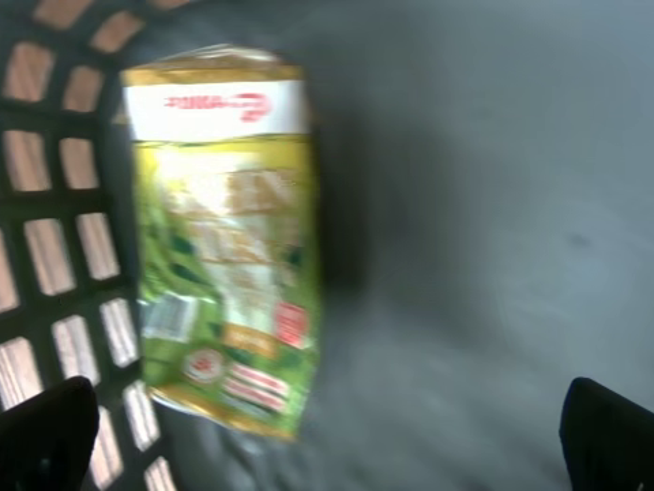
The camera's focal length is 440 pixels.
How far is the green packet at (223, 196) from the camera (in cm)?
14.5
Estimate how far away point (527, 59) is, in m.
0.163
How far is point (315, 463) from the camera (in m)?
0.195
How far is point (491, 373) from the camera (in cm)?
17.7
